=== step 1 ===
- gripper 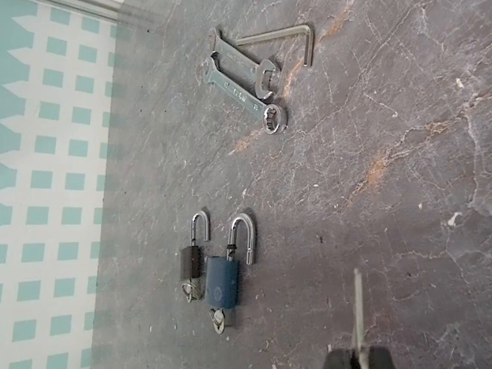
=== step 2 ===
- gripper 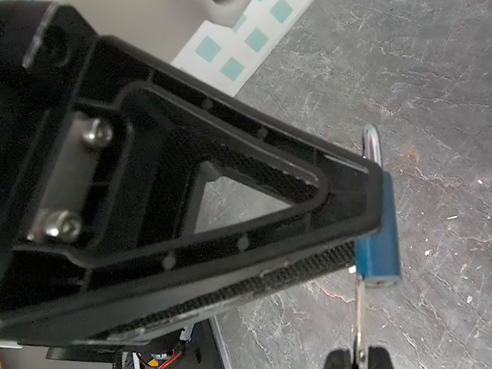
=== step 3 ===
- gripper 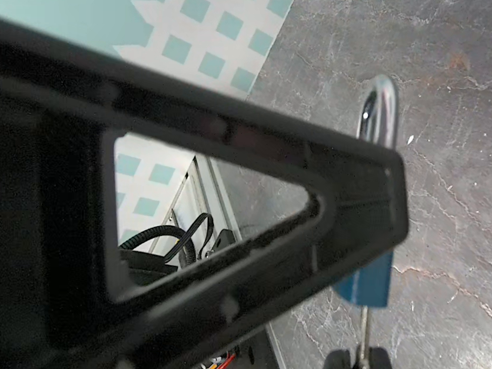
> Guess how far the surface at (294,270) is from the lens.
7.4 cm
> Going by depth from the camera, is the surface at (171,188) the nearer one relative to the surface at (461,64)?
no
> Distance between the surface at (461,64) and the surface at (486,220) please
10.2 cm
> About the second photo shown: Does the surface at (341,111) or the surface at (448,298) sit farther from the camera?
the surface at (341,111)
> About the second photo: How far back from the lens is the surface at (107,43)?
11.0 cm
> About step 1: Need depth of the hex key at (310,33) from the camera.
26.9 cm
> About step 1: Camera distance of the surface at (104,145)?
90.5 cm
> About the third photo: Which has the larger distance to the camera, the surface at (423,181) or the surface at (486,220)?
the surface at (423,181)
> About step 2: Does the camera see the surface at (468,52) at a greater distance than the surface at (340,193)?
yes
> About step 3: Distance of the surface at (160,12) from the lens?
55.3 cm
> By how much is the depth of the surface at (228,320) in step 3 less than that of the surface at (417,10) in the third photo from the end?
11.5 cm
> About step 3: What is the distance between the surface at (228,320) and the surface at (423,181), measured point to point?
20.8 cm
